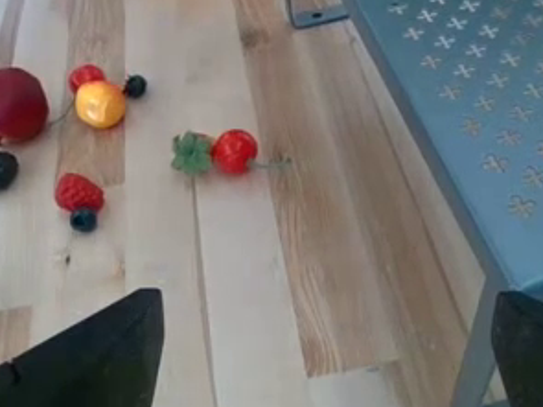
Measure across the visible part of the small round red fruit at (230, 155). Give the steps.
True span ≈ 2.7 cm
Opposite edges: (218, 168), (251, 136)
Span in the image = √((251 - 218)² + (168 - 136)²) = 46 px
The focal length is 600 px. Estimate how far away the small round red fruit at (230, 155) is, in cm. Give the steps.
Distance = focal length · true span / span in the image = 600 · 2.7 / 46 = 35.2 cm
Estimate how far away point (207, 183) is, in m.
0.355
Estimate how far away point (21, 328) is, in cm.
31.1
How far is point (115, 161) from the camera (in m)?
0.377
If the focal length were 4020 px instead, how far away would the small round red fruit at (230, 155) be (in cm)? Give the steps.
Distance = focal length · true span / span in the image = 4020 · 2.7 / 46 = 236.0 cm
